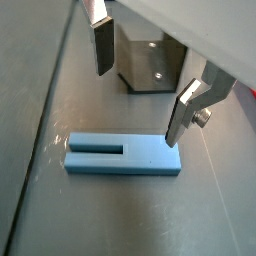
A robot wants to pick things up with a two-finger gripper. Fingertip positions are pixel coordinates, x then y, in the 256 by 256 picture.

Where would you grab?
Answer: [[111, 58], [134, 58]]

